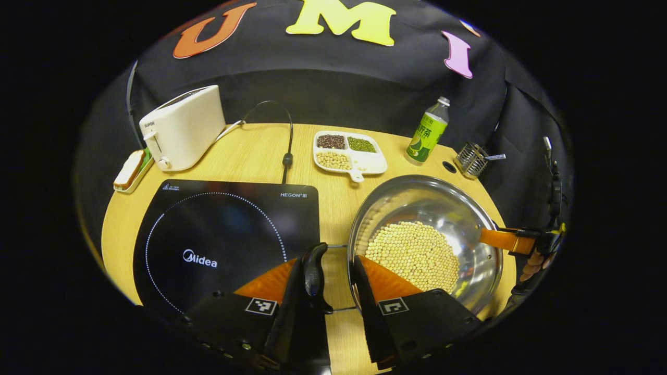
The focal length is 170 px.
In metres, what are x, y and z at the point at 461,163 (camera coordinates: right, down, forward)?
(0.393, -0.093, 0.387)

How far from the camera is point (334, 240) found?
0.672ft

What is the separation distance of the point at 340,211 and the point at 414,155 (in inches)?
9.81

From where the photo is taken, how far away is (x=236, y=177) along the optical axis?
25.8 cm

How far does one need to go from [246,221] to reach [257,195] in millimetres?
43

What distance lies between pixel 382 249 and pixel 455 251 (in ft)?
0.468

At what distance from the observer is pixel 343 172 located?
285 mm

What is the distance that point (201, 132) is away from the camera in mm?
253

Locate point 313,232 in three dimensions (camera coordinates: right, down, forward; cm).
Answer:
(-2.0, 5.2, 17.8)

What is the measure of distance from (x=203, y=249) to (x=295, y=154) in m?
0.256

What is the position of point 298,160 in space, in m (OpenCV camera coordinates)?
(-0.063, -0.067, 0.309)

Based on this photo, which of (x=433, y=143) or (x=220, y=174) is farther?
(x=433, y=143)

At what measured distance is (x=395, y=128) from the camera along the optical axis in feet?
1.854

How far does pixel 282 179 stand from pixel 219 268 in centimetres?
18.8

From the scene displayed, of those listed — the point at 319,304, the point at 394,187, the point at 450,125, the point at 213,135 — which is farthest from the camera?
the point at 450,125

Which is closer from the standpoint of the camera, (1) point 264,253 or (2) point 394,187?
(1) point 264,253

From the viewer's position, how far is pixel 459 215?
8.49 inches

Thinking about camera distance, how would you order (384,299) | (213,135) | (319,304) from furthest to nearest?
(213,135)
(319,304)
(384,299)

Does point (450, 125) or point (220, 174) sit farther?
point (450, 125)

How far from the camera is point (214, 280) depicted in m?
0.110

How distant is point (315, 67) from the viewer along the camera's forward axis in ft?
1.203

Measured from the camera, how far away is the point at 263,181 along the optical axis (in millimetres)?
262

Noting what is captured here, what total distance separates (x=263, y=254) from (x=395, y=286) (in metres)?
0.123
